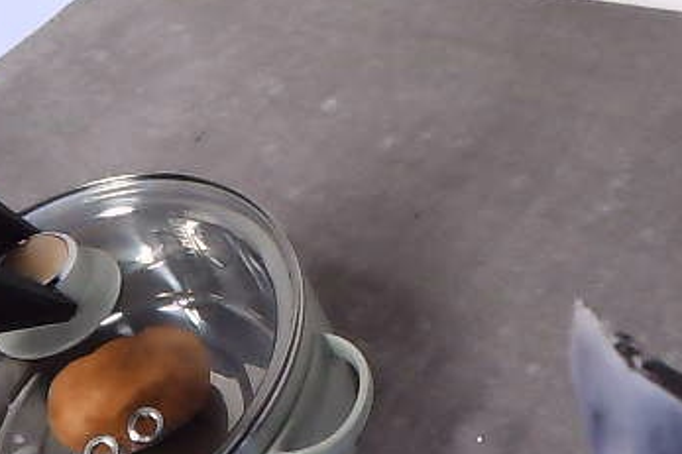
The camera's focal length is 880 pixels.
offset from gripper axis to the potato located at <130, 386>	7.5 cm left / 20.4 cm down.
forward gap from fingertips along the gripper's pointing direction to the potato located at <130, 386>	28.6 cm.
